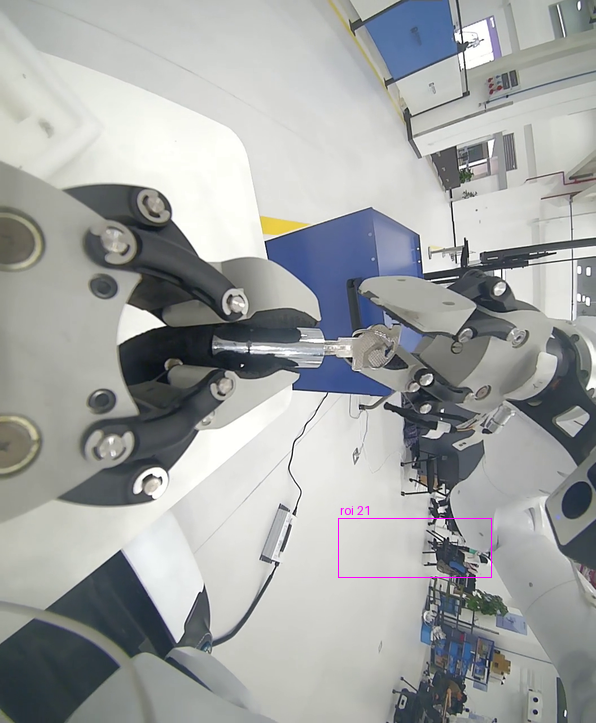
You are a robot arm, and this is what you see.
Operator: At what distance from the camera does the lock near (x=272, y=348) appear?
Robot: 0.11 m
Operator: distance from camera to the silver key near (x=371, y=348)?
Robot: 0.14 m
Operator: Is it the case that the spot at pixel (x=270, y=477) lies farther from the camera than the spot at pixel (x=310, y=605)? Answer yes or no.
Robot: No
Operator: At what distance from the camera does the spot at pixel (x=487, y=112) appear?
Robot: 4.02 m
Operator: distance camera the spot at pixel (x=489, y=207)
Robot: 5.87 m
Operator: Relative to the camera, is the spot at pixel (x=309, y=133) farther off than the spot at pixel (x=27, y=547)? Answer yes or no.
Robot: Yes
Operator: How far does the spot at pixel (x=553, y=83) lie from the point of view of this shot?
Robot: 3.35 m
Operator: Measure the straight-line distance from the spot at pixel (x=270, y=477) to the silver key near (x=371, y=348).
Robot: 1.58 m
